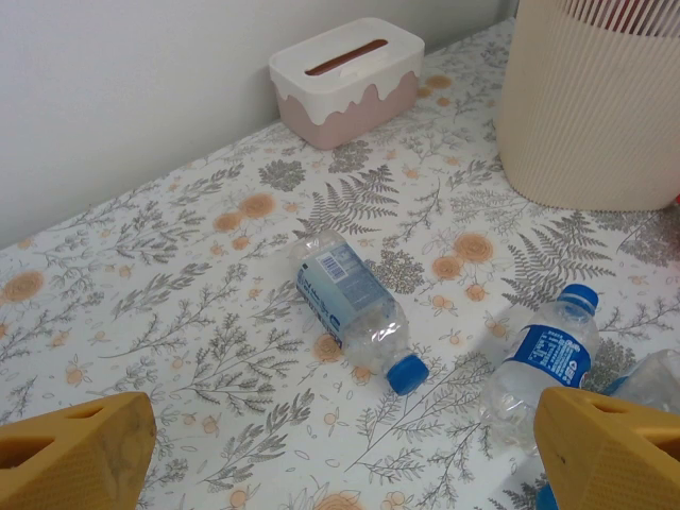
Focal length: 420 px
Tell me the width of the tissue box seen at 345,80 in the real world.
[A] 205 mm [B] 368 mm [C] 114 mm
[A]
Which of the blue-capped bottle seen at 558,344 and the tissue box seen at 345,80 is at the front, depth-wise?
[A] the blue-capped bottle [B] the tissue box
[A]
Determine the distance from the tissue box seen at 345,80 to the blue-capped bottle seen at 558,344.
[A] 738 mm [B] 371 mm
[B]
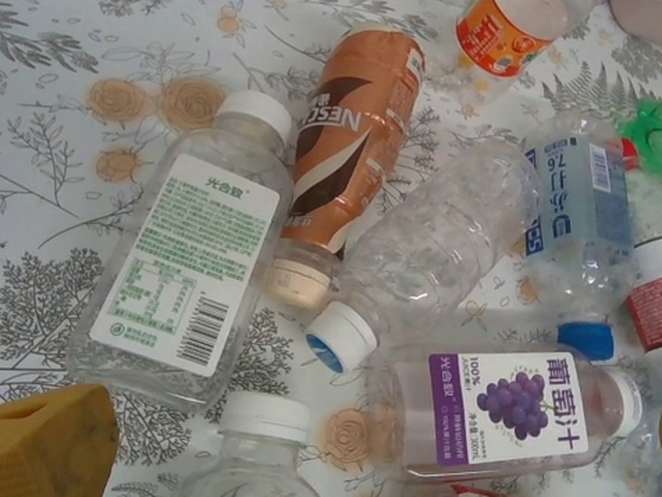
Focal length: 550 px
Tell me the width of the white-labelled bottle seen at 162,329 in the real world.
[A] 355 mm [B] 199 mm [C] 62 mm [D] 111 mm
[C]
